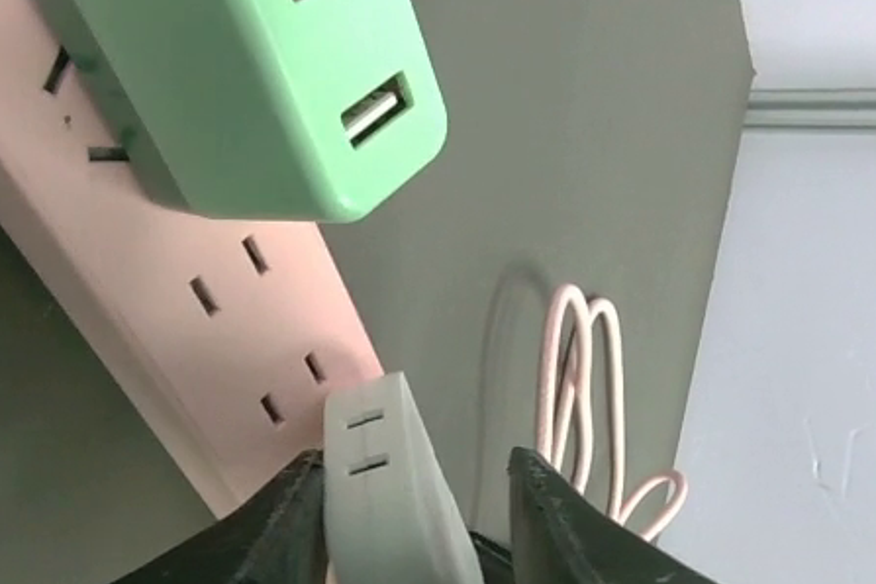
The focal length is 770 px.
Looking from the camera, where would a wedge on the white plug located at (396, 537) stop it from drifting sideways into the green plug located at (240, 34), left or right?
Left.
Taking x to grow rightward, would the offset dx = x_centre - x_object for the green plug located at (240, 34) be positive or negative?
Positive.
